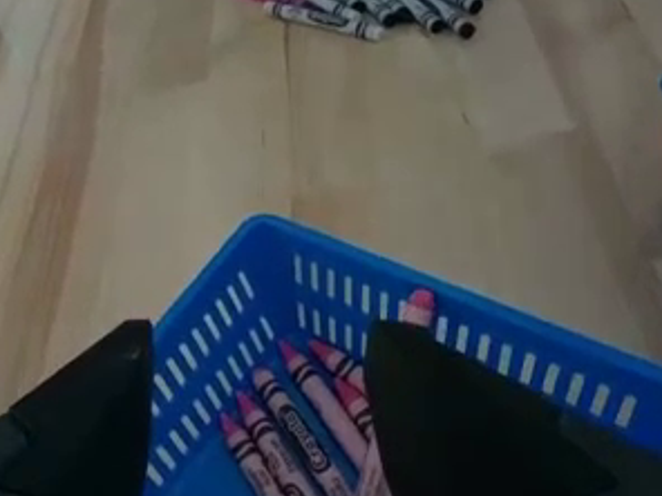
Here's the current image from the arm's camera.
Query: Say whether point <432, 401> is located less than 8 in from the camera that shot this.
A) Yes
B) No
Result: A
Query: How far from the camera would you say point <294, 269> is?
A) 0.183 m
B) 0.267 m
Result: B
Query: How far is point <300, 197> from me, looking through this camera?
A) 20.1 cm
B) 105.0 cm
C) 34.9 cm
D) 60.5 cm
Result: C
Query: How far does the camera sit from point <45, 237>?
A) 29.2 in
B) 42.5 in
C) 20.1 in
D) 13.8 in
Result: D
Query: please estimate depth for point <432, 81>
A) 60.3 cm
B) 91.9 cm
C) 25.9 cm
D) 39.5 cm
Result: D
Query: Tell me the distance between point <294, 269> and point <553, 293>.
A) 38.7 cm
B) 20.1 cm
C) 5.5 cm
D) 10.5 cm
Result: D
